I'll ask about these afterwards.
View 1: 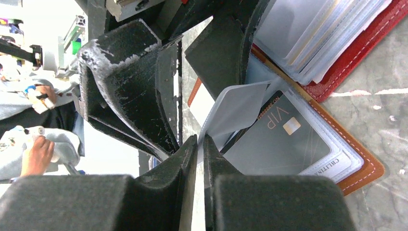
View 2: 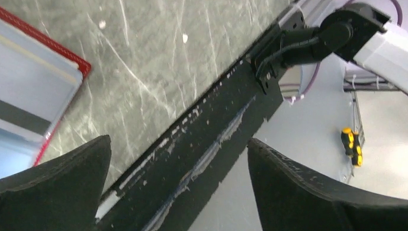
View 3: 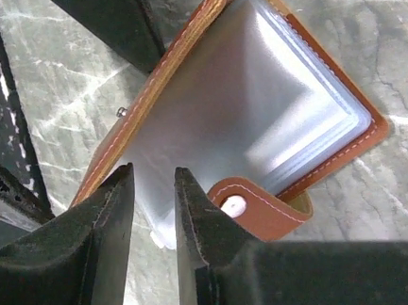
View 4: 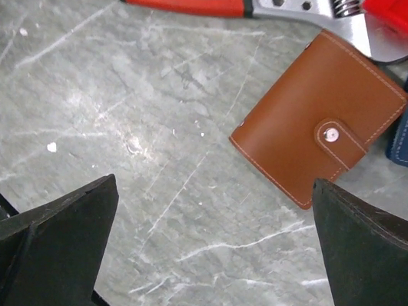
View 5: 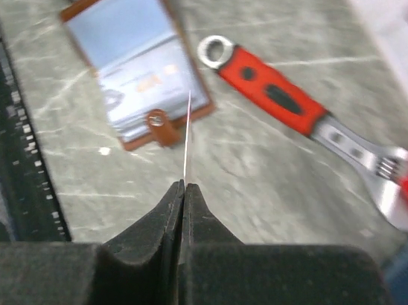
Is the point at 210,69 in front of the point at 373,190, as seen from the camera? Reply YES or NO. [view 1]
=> NO
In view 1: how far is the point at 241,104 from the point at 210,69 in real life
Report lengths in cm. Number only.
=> 4.3
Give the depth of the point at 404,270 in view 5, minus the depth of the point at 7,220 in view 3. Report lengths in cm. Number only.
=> 12.8
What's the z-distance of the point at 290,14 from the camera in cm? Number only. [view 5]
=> 30.1
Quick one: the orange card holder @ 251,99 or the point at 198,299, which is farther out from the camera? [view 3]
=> orange card holder @ 251,99
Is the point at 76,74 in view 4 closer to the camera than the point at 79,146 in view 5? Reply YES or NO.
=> YES
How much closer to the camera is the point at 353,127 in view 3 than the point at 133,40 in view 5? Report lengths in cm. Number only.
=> 16.8
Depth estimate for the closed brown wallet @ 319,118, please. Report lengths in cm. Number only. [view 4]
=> 22.3
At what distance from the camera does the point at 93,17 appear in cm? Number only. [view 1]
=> 8.6
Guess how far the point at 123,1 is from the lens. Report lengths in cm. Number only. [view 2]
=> 25.7
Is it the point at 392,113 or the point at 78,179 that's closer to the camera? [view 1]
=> point at 78,179
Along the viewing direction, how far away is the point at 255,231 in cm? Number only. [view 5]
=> 30.7
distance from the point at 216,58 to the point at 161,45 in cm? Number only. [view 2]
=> 9.3
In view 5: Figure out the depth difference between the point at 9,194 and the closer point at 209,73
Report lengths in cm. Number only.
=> 4.9
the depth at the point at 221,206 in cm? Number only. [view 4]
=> 27.2
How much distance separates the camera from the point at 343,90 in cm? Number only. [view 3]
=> 14.5
